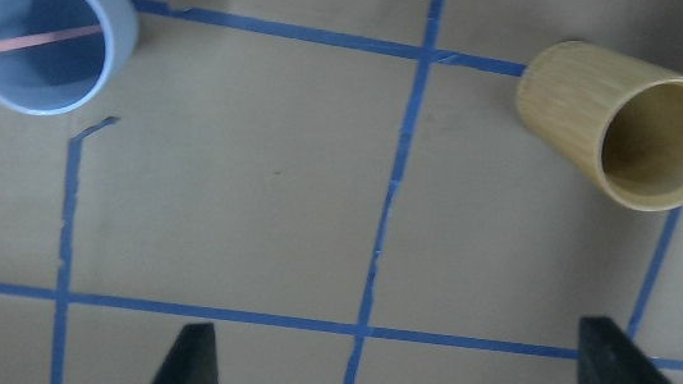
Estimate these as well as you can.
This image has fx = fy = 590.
Input: How far forward must the end effector still travel before its fingertips draw even with the cup at pixel (641,127)?
A. 43 cm B. 9 cm C. 16 cm D. 26 cm
Output: D
Input: The cup at pixel (641,127) is the target. How far do I shift sideways and vertically to align?
A. right 19 cm, up 3 cm B. left 19 cm, down 3 cm C. left 19 cm, up 3 cm D. right 19 cm, down 3 cm
Output: A
